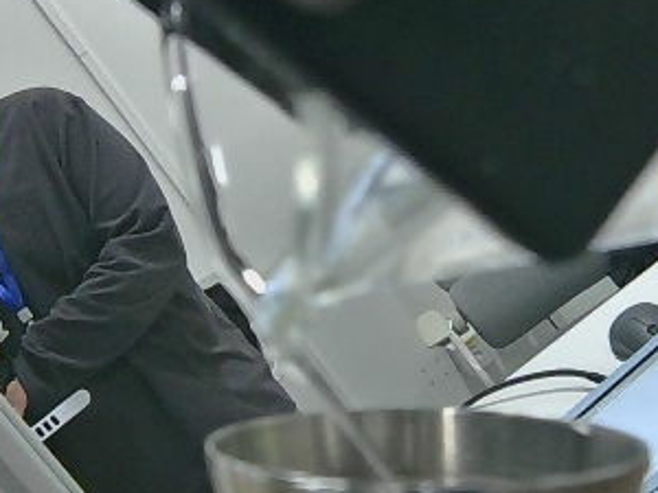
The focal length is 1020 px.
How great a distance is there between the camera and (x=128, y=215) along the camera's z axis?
1412mm

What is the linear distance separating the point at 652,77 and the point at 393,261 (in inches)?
5.71

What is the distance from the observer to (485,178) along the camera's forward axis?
0.309 ft

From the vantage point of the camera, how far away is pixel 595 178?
0.330 ft

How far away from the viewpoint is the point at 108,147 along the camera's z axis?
1442 millimetres

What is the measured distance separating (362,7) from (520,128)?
0.020 m

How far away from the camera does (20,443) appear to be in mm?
448

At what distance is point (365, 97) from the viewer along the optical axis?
0.285ft

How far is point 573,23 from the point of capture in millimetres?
91

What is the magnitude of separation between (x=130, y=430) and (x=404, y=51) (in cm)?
139.3

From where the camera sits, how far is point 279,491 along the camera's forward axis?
9.33 inches

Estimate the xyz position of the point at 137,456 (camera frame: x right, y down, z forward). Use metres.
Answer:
(-0.268, 0.295, 1.425)

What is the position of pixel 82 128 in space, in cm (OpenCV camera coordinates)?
(-34.9, -16.8, 144.6)

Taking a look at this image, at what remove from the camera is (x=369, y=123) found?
0.091m

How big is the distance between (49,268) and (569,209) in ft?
4.531

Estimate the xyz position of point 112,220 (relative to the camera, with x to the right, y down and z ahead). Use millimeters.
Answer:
(-299, -36, 1413)
